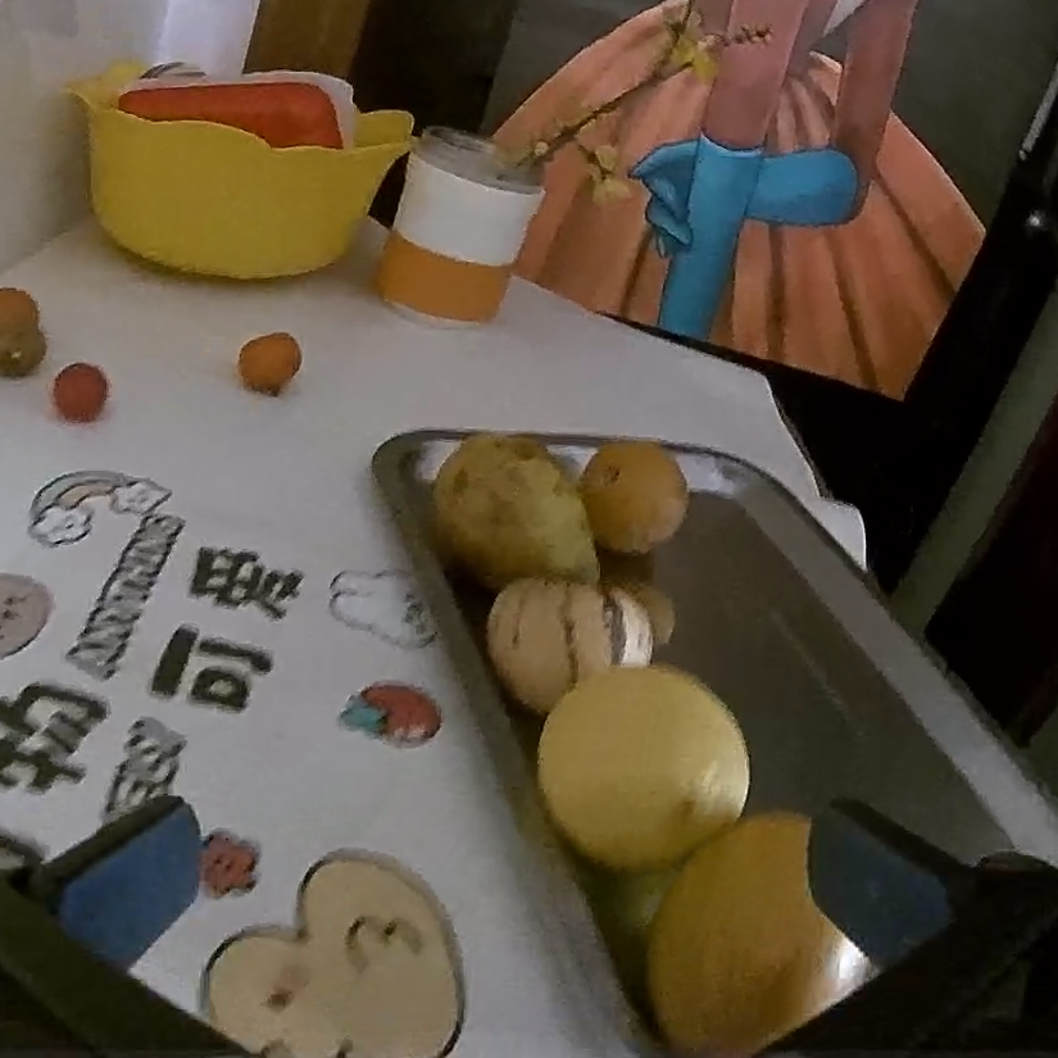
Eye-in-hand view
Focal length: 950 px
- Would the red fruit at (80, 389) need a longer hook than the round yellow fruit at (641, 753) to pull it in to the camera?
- yes
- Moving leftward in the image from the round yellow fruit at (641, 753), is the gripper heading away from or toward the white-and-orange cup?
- toward
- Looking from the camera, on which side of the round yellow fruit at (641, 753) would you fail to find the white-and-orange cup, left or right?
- right
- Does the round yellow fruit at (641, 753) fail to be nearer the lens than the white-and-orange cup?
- no
